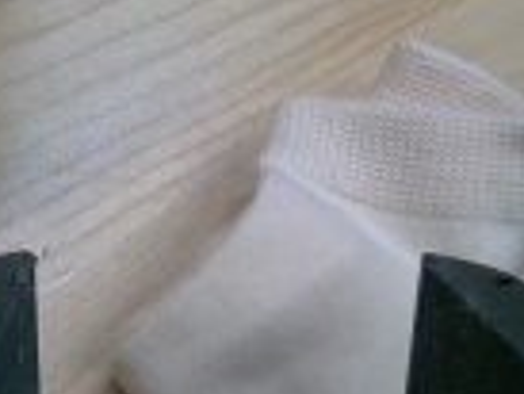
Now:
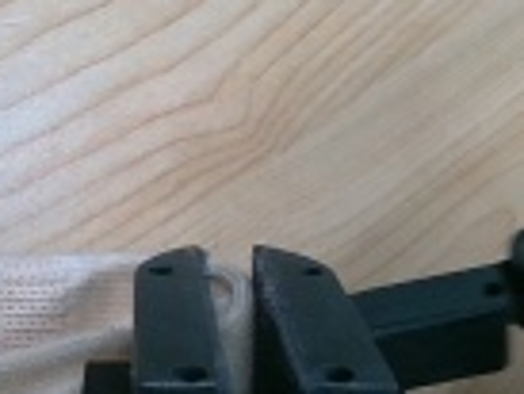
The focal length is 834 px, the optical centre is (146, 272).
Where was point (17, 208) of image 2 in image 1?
[193, 60]
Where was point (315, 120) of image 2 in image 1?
out of view
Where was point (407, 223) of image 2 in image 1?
out of view
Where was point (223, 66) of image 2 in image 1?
out of view
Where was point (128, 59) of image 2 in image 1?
out of view
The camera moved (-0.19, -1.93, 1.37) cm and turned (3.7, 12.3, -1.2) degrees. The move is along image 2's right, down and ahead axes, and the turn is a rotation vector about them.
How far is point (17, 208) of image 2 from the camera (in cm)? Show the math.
Match in image 1: (193, 60)
Lens distortion: small
Without the rotation = (193, 60) rotated by (-3.7, -12.3, 1.2) degrees = (17, 114)
Shift in y = 114 - 208 = -94 px
Pixels from centre = 114 - 272 = -158 px
Depth = (focal length * move down - pixels from centre * move ahead) / shift = (834 * (-1.93) - (-158) * 1.37) / (-94) = (-1609.62 - (-216.46)) / (-94) = -1393.16 / (-94) = 14.8 cm
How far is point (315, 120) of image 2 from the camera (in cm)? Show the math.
Match in image 1: out of view, so can't triangulate
Depth ~ 19.4 cm
